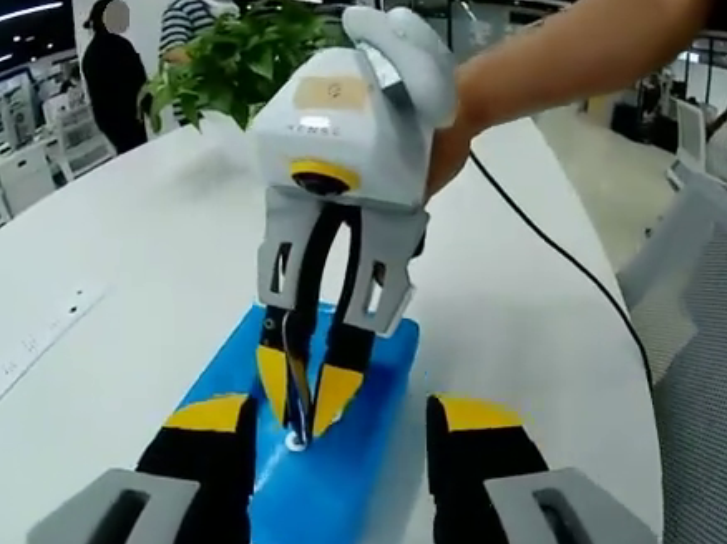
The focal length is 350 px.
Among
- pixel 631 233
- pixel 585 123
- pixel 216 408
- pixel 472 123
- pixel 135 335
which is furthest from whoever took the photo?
pixel 585 123

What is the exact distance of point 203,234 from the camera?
44.0cm

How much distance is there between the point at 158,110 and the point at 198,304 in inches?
14.38

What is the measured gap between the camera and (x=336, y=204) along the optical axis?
178mm

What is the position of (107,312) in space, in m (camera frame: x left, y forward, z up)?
(0.281, 0.311, -0.052)

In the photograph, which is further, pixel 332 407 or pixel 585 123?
pixel 585 123

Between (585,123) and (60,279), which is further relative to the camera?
(585,123)

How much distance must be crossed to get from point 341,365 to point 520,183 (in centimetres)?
50.9

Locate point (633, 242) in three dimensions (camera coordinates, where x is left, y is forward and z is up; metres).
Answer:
(-1.759, 1.776, 0.138)

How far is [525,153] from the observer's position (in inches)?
26.74

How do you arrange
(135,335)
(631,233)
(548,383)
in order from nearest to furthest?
(548,383) < (135,335) < (631,233)

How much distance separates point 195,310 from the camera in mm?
320

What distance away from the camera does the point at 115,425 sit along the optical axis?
8.18 inches

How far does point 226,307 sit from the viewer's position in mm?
326

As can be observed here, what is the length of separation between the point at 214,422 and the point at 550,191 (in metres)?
0.587

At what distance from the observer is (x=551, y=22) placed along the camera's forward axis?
15.8 cm

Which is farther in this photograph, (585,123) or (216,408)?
(585,123)

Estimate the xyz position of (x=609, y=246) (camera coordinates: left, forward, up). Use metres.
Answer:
(-1.517, 1.762, 0.118)

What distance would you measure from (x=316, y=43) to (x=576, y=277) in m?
0.541

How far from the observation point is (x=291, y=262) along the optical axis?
175 millimetres

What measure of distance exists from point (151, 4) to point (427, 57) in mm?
3550

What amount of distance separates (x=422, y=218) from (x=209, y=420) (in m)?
0.126

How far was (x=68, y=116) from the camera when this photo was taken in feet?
5.426
